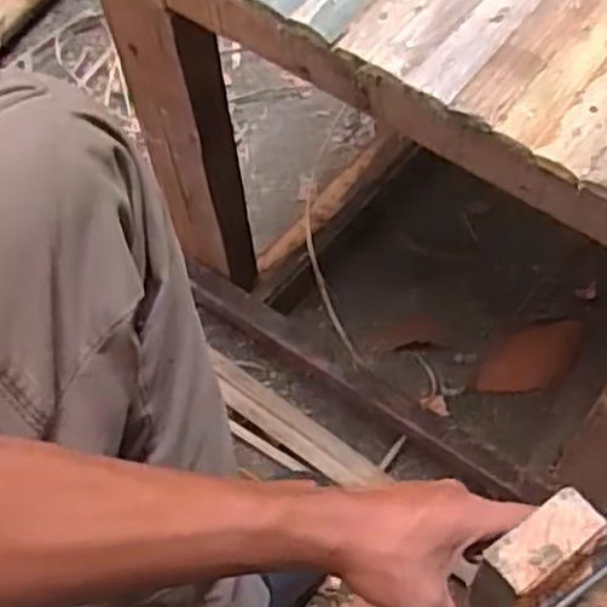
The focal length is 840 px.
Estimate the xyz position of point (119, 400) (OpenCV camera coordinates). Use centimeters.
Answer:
(-9.1, 5.0, 43.2)

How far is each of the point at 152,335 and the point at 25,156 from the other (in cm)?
12.1

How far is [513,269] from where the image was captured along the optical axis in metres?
0.889

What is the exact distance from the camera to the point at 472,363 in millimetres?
850

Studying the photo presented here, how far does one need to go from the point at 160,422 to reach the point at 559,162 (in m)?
0.264

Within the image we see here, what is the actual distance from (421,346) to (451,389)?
0.056m

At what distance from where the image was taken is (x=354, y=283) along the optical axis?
89.9 cm

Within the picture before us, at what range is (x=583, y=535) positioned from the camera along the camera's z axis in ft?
1.241

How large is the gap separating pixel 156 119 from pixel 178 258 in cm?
20.3

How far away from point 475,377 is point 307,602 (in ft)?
0.917

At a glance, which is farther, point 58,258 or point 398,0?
point 398,0

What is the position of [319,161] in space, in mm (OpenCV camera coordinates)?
(23, -160, 980)

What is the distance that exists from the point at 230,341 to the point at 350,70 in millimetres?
436

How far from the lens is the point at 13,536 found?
34.3 centimetres

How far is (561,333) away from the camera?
85.6 centimetres

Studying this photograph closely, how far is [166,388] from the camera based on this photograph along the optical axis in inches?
19.10

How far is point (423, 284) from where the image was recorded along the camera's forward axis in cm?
89.7

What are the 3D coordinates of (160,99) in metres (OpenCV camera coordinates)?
(-0.098, -0.142, 0.626)

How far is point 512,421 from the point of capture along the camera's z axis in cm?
82.7
